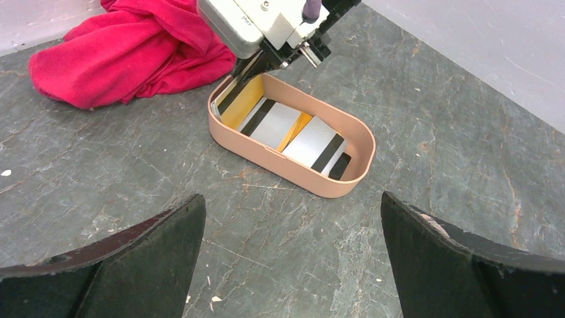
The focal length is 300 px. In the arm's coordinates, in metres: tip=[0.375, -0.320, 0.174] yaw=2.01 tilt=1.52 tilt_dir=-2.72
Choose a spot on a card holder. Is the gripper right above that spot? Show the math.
Card holder: at (321, 177)
Spot straight below the gripper: (259, 286)
Gap right in the picture ≈ 0.052 m
Gap up in the picture ≈ 0.096 m
Picture right, in the arm's axes = (cos(yaw), sin(yaw)) = (cos(2.01), sin(2.01)) = (-0.425, 0.905)
Picture up, in the arm's axes = (-sin(yaw), cos(yaw)) = (-0.905, -0.425)
Move = gap right × picture right + gap up × picture up = 0.052 × (-0.425, 0.905) + 0.096 × (-0.905, -0.425) = (-0.109, 0.006) m
New position = tip + move = (0.375, -0.320) + (-0.109, 0.006) = (0.266, -0.314) m
Length of the move = √((-0.109)² + 0.006²) = 0.109 m
Lined up (within 0.02 m)? 0.109 ≥ 0.02, so no
